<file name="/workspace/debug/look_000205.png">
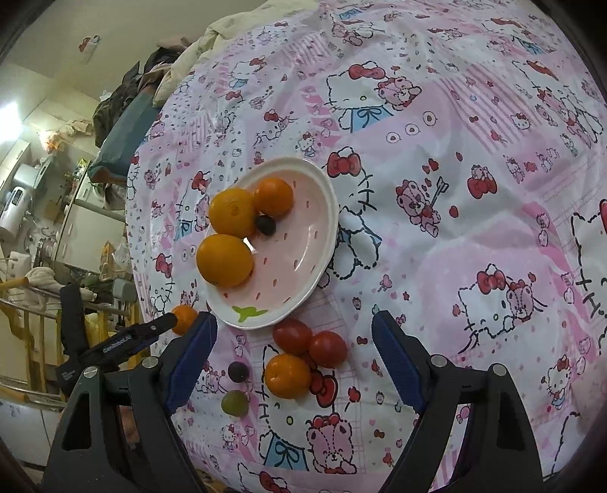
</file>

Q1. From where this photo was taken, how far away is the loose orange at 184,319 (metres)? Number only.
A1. 0.281

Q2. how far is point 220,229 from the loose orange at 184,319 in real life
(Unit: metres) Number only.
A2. 0.133

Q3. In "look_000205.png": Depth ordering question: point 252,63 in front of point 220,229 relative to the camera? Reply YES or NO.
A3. NO.

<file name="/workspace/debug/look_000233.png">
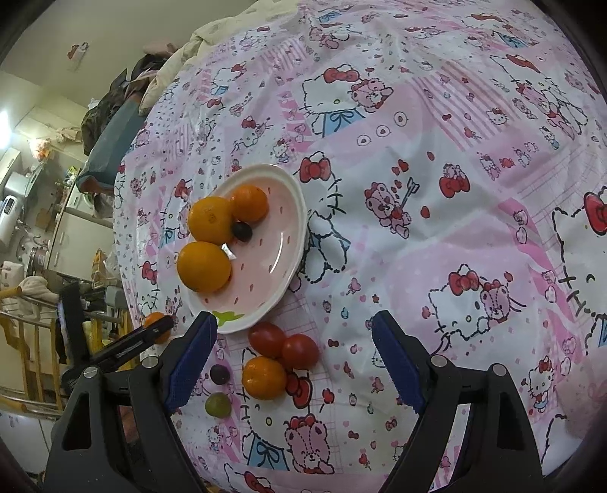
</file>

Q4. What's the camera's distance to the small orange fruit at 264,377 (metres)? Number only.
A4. 0.183

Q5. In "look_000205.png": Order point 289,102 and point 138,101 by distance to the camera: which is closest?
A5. point 289,102

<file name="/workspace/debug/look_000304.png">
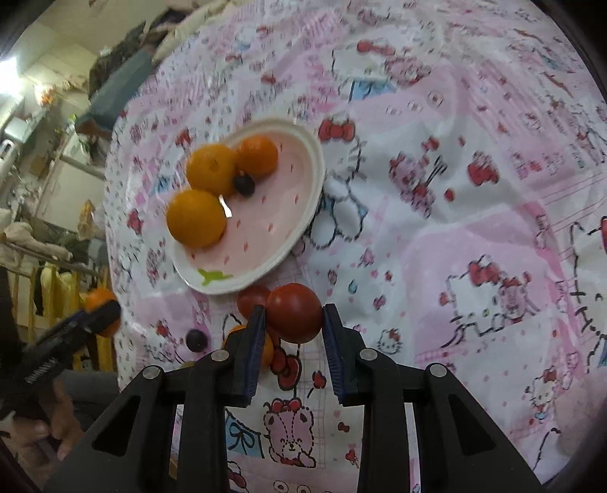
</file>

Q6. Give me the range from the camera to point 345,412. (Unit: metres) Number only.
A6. 0.132

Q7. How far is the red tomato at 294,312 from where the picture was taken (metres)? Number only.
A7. 0.111

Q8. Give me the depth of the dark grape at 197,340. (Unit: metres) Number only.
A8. 0.212

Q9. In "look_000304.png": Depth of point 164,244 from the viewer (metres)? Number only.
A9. 0.279

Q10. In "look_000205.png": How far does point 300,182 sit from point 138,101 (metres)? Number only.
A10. 0.787

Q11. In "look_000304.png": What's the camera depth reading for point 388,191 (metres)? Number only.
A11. 0.170

